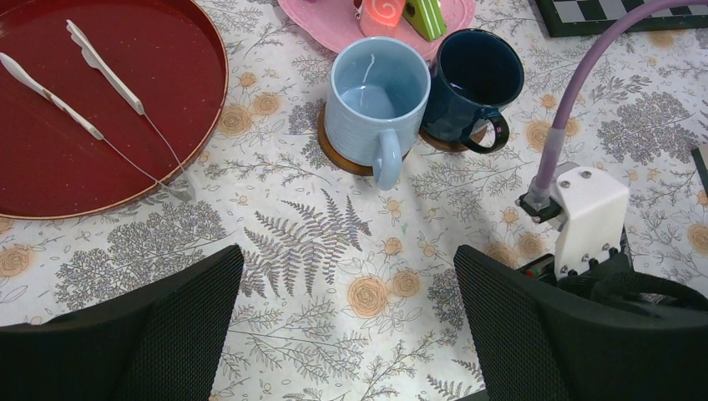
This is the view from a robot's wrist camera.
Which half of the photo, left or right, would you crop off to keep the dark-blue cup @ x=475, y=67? left
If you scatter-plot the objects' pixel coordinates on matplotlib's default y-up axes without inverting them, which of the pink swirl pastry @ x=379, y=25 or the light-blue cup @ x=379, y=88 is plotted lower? the pink swirl pastry
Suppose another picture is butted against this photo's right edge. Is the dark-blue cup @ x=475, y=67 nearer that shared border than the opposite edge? yes
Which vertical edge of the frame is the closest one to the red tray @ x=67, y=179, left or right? left
